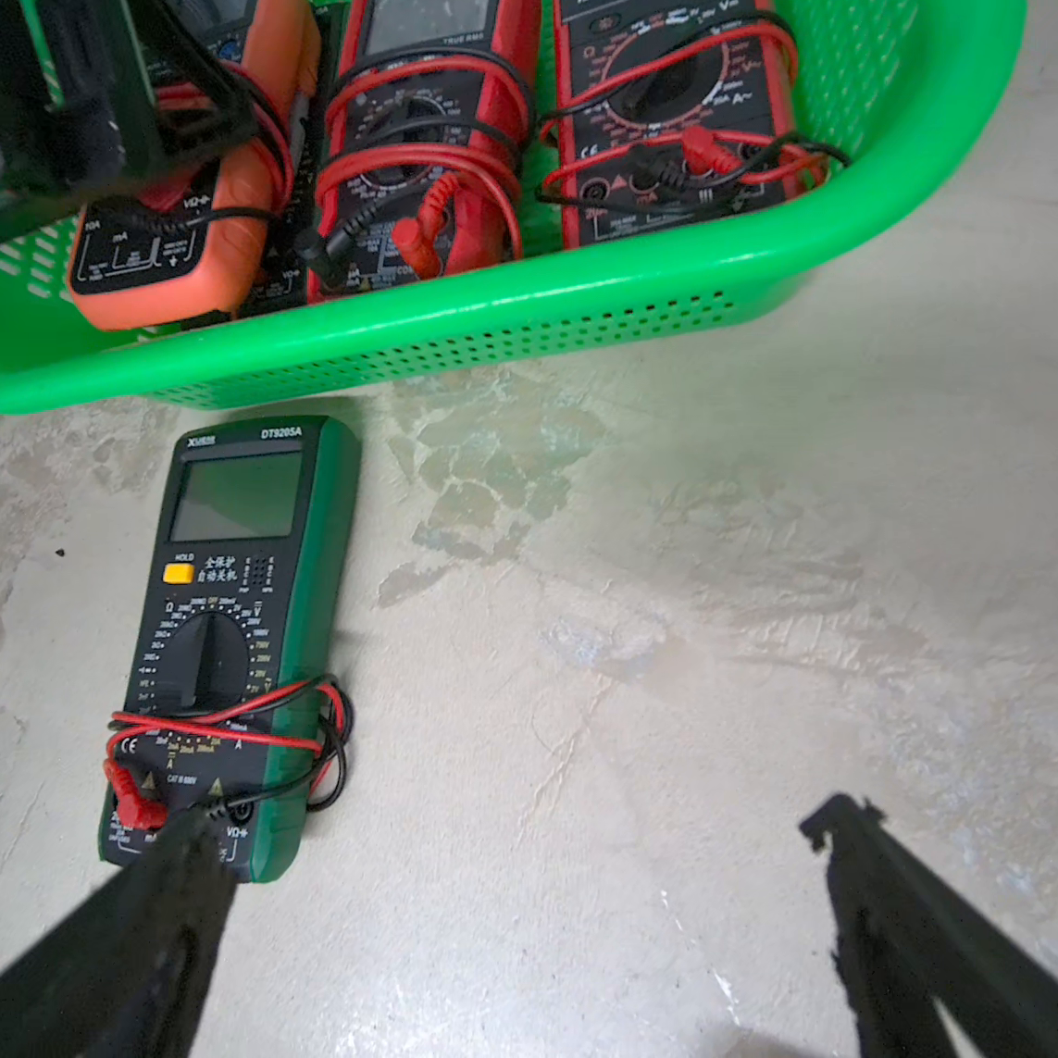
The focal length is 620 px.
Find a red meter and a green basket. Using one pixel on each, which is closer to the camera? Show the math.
Red meter: at (429, 95), depth: about 24.6 cm
Green basket: at (904, 18), depth: about 17.2 cm
Compare the depths: 17.2 < 24.6
Answer: green basket
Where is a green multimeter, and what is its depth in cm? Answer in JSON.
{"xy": [263, 481], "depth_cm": 26.9}
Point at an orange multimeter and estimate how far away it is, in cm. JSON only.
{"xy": [164, 261], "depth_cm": 23.7}
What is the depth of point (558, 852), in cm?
22.2
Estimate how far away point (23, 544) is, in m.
0.344
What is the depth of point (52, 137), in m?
0.173
